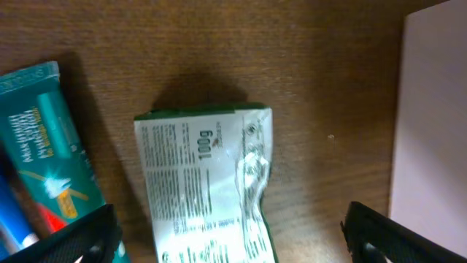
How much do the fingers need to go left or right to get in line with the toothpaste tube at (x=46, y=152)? 3.0 in left.
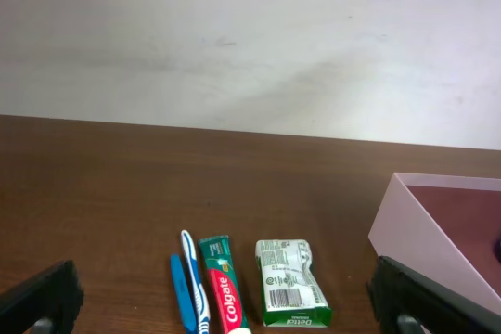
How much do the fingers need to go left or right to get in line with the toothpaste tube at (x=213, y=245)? 0.6 in left.
